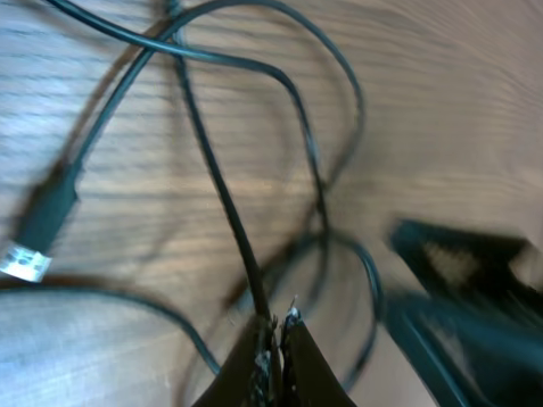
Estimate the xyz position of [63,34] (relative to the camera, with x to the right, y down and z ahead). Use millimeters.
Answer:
(-79, -64, 142)

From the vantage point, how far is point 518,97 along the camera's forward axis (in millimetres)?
461

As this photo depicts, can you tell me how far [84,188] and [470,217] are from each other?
0.428m

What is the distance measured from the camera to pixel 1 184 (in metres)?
0.139

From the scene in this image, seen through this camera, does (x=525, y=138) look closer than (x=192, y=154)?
No

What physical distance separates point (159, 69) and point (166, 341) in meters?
0.139

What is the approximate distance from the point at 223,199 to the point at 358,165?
0.118 meters

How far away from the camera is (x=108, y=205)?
16.5 cm

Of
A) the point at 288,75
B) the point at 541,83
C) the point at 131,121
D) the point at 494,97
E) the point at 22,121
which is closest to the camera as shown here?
the point at 22,121

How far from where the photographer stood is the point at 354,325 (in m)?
0.320

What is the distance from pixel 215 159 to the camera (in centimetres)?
19.6

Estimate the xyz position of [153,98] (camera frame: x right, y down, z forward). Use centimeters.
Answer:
(-5.3, -4.7, 16.8)

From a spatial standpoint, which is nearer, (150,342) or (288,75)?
(150,342)

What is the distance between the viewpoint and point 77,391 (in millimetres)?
174

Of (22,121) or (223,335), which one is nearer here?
(22,121)

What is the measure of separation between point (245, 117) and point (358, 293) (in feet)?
0.618

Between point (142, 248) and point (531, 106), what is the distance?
0.553 meters

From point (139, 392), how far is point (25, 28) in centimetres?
17.5

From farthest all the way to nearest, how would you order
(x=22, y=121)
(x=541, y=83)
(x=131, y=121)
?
1. (x=541, y=83)
2. (x=131, y=121)
3. (x=22, y=121)

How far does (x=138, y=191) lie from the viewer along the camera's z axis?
0.567 feet

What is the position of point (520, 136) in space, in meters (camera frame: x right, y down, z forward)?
(0.345, -0.092, 0.498)

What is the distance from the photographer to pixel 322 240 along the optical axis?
267 mm

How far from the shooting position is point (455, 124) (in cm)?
36.5
